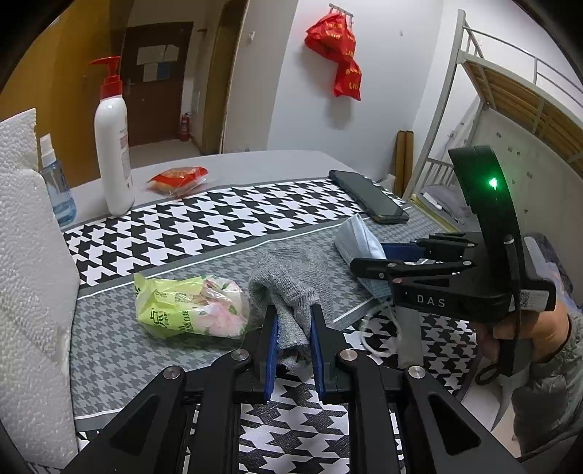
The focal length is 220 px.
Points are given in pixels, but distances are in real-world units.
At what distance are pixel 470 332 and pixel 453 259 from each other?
98mm

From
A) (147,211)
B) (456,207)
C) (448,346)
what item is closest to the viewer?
(448,346)

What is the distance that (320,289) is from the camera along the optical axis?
0.428 feet

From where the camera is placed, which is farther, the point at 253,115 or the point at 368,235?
the point at 253,115

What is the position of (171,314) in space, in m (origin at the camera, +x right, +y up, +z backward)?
(-0.072, -0.035, -0.115)

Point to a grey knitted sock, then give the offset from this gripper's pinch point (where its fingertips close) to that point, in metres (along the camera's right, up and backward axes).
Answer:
(291, 277), offset (-0.001, 0.022, 0.012)

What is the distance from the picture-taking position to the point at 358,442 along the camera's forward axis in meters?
0.040

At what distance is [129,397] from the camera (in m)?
0.091

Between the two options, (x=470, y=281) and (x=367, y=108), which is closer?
(x=470, y=281)

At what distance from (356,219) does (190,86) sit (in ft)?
12.460

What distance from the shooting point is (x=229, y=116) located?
1592 mm

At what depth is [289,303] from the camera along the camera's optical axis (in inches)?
4.38

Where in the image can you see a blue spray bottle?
(56,186)

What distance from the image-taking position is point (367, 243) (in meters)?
0.191

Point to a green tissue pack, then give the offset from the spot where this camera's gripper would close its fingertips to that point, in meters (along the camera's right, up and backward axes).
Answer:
(189, 308), offset (-0.061, 0.003, 0.010)

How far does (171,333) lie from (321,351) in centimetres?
10.1

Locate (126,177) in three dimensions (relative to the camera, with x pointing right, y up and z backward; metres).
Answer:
(-0.203, 0.093, -0.205)

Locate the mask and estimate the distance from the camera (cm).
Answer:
[355, 239], 20.4 cm

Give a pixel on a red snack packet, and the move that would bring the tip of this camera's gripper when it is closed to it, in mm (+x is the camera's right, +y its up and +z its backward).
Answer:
(178,177), offset (-155, 139, -134)

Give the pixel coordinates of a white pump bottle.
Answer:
(111, 146)

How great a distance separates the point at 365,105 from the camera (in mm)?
1377

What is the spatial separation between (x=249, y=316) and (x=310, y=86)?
55.92 inches

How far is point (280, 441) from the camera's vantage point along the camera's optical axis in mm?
98
